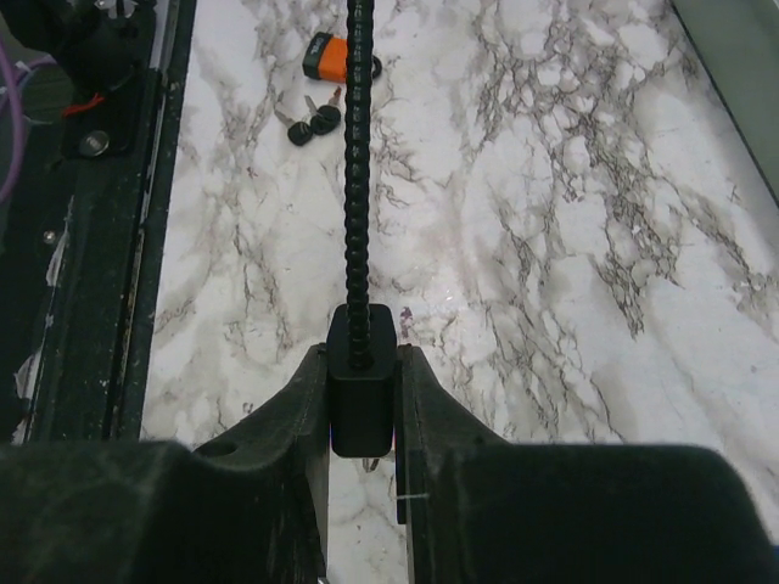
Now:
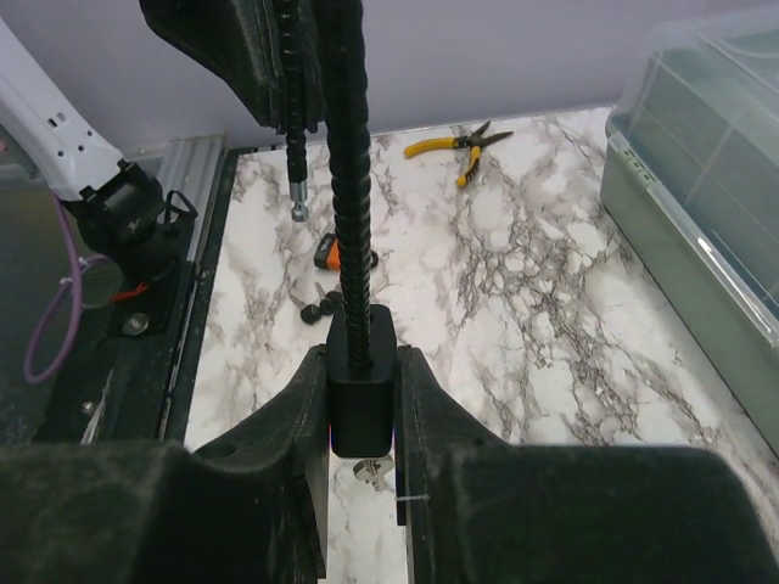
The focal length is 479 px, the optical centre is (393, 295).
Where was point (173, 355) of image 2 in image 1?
[142, 181]
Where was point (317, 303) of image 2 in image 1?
[307, 120]
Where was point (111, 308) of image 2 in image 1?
[64, 124]
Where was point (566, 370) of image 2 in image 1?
[600, 205]
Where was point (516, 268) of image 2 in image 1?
[551, 81]
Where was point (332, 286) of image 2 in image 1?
[325, 100]
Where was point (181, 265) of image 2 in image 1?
[144, 73]
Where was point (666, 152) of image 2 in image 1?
out of view
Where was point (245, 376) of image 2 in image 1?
[225, 205]
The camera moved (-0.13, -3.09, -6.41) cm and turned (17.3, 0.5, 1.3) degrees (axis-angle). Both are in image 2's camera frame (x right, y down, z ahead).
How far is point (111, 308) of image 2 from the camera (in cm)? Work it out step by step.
Same point in image 1: (64, 124)
Lens distortion: small
Corrected for the turn = (64, 124) rotated by (-17.3, -0.5, -1.3) degrees = (74, 282)
Disparity in x = 74 − 111 = -37 px
Pixels from centre = 74 − 393 = -319 px
Depth = (focal length × move right − pixels from centre × move ahead) ÷ disparity = (479 × (-0.13) − (-319) × (-6.41)) ÷ (-37) = (-62.27 − 2044.79) ÷ (-37) = -2107.06 ÷ (-37) = 56.9 cm
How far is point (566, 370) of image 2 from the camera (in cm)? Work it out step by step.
Same point in image 1: (600, 205)
Lens distortion: small
Corrected for the turn = (600, 205) rotated by (-17.3, -0.5, -1.3) degrees = (592, 346)
Disparity in x = 592 − 566 = 26 px
Pixels from centre = 592 − 393 = 199 px
Depth = (focal length × move right − pixels from centre × move ahead) ÷ disparity = (479 × (-0.13) − 199 × (-6.41)) ÷ 26 = (-62.27 − (-1275.59)) ÷ 26 = 1213.32 ÷ 26 = 46.7 cm
